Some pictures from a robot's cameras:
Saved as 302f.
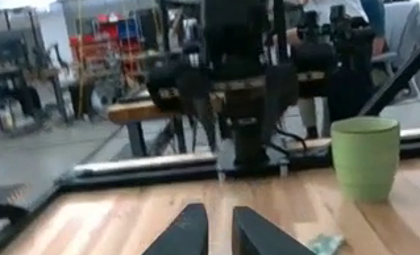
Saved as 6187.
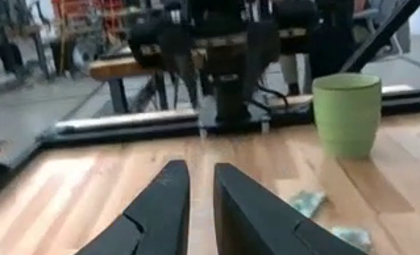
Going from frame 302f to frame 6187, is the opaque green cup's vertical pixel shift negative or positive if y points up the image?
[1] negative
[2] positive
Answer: [2]
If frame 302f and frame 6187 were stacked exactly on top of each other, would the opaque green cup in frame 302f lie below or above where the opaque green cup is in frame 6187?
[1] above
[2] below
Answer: [2]
